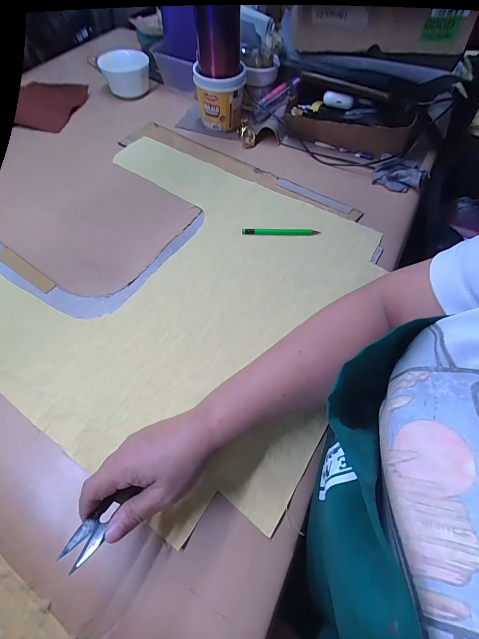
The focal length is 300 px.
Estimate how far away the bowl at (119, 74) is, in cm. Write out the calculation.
Opposite edges: (97, 65), (149, 65)
True span ~ 10.9 cm
Span in the image = 149 - 97 = 52 px
Depth = focal length * true span / span in the image = 300 * 10.9 / 52 = 62.9 cm
